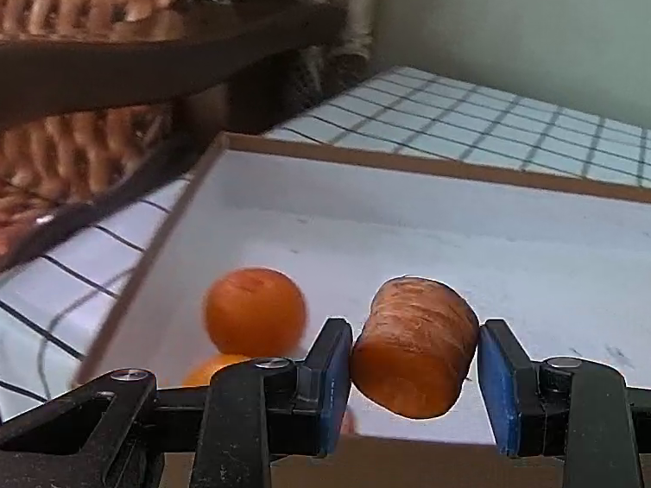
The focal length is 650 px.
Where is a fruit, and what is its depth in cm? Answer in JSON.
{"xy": [251, 309], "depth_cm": 24.1}
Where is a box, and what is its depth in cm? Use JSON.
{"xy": [630, 278], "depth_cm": 36.0}
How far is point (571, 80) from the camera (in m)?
0.712
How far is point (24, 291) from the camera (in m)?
0.268
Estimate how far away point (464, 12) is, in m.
0.732
